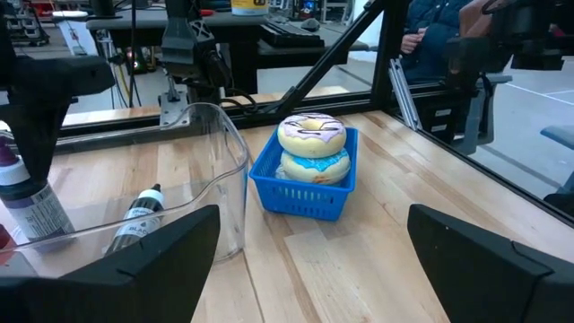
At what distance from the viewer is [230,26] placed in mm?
772

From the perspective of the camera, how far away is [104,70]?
242mm

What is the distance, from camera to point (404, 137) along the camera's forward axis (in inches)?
20.43

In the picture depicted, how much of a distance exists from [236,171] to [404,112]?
436mm

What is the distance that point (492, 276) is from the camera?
6.9 centimetres

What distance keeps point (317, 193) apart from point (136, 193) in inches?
9.31

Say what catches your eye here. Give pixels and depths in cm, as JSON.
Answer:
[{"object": "blue basket", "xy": [305, 194], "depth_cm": 31.3}]

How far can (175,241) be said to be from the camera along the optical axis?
0.242ft

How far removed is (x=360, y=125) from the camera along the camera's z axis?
562 mm

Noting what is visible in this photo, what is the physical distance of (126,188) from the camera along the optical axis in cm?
38.2

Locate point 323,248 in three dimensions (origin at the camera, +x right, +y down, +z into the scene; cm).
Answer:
(3.5, 8.7, 30.2)

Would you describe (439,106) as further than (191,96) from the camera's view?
Yes

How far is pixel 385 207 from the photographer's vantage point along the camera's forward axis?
1.173 ft

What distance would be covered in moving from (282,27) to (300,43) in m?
0.12

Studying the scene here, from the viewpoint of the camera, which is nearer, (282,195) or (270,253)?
(270,253)

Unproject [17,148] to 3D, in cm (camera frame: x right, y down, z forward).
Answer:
(-22.6, -1.3, 23.9)

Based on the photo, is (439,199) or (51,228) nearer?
(51,228)

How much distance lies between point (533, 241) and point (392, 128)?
0.958 feet
